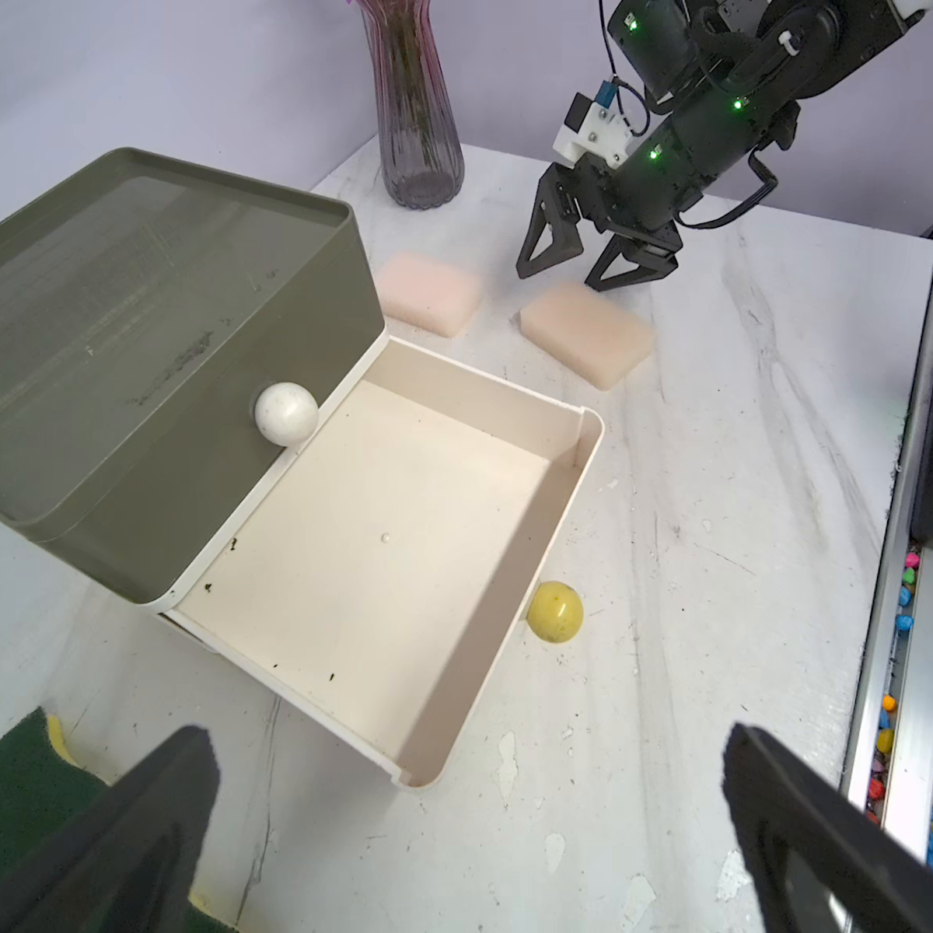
<question>Which sits closer to the frame's right border: the green sponge near (23, 788) or the white ball knob near (288, 416)?</question>
<answer>the white ball knob</answer>
<question>In a sideways sweep starting at the far right edge of the camera view, does the gripper line up with the white ball knob near (288, 416) before or after its current spot?</question>
<answer>after</answer>
<question>If the robot must leave behind whichever item appears nearer the top of the photo, which of the green sponge near (23, 788) or the white ball knob near (288, 416) does it take?</question>
<answer>the green sponge</answer>
<question>Would shifting the gripper to the right, as the camera sees it, shrink its sideways misalignment with the green sponge near (23, 788)?</question>
<answer>no</answer>
